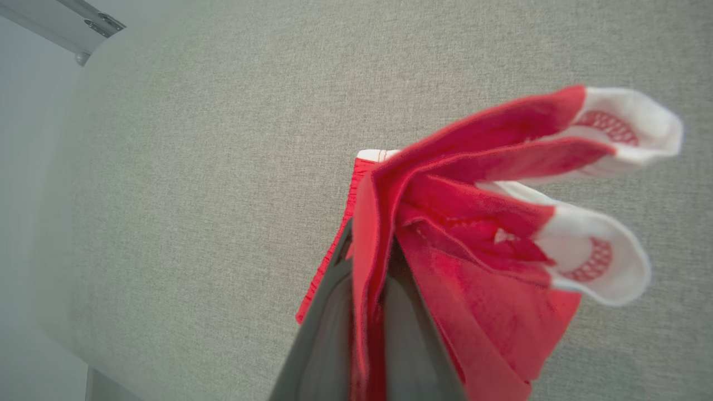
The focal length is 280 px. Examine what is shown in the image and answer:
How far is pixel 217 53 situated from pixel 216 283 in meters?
0.239

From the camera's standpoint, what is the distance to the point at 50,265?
0.354 meters

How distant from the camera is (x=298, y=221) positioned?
214 mm

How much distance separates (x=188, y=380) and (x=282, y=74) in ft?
0.958

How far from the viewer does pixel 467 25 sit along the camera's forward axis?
20.0cm

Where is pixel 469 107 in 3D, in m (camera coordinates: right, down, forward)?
(0.078, -0.061, 0.185)

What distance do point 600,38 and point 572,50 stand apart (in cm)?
1.8

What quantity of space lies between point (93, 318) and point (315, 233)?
0.311 m

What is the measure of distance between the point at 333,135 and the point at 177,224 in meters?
0.177

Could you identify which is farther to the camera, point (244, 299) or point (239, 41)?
point (239, 41)

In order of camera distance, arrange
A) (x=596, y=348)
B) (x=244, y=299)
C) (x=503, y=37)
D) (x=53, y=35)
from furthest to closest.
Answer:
(x=53, y=35) → (x=244, y=299) → (x=503, y=37) → (x=596, y=348)

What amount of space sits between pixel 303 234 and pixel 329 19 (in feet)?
0.641

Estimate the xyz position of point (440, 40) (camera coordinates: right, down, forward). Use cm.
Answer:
(6.4, -11.8, 20.4)

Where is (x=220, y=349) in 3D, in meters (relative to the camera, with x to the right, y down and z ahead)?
(-0.113, 0.128, 0.230)

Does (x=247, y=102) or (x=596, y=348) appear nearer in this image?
(x=596, y=348)

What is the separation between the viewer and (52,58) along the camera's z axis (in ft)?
2.257

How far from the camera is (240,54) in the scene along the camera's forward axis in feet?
0.913

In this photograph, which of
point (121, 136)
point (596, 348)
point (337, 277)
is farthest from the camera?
point (121, 136)

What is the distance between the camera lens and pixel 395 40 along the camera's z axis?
0.217 m

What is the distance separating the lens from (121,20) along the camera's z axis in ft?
2.593

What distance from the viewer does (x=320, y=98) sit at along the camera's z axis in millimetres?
228

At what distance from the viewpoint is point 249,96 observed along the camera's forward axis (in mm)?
259
